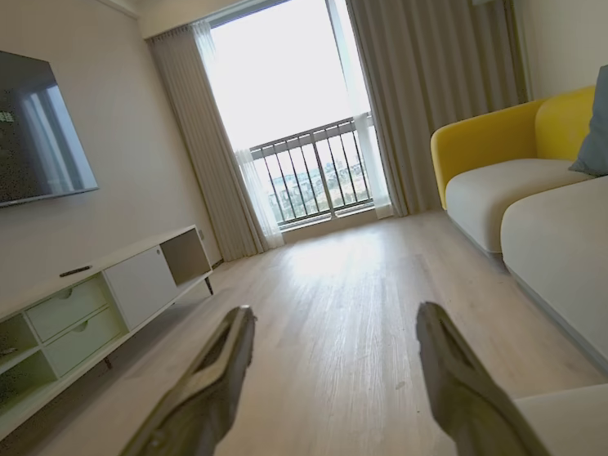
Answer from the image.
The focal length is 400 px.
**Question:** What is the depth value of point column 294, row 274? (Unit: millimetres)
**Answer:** I'd say 2608 mm.

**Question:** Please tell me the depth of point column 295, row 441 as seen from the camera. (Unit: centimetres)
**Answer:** I'd say 103.1 cm.

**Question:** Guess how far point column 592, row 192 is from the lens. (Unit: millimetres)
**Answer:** That's 1147 mm.

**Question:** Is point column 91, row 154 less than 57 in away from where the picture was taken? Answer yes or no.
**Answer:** no

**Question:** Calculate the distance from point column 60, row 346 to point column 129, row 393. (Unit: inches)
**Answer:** 12.4 in or so.

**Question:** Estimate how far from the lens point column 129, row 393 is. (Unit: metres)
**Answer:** Roughly 1.625 m.

